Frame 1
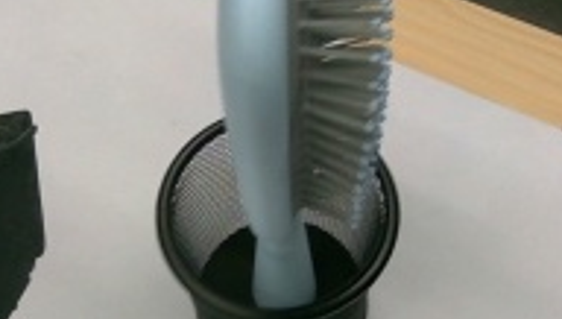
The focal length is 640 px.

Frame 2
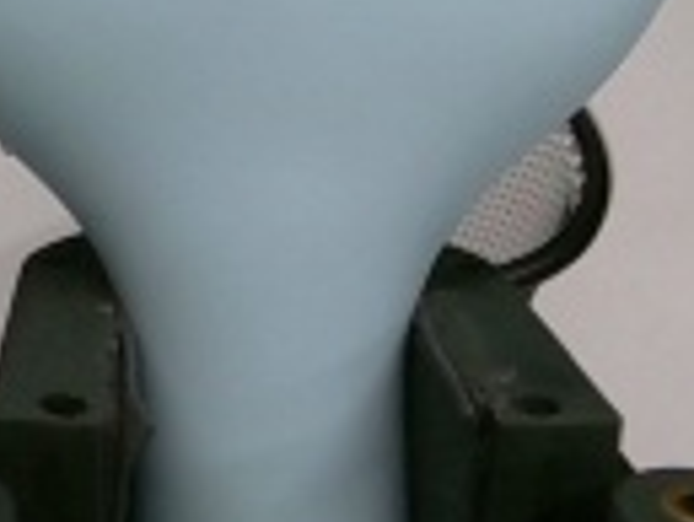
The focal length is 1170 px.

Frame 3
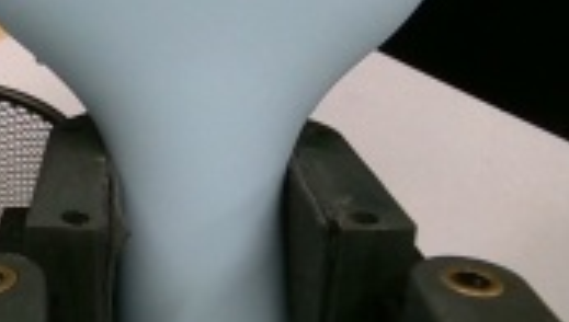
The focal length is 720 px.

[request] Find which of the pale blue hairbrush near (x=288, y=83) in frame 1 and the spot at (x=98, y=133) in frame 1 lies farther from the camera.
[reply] spot at (x=98, y=133) in frame 1
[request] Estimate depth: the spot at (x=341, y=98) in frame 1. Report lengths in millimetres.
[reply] 148
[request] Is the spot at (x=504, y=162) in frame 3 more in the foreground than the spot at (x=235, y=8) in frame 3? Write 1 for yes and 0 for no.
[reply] 0
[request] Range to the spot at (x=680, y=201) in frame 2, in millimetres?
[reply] 403
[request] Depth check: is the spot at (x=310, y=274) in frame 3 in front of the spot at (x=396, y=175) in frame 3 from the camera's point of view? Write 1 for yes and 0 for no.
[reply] 1
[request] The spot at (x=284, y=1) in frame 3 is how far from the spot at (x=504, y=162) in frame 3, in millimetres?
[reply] 395
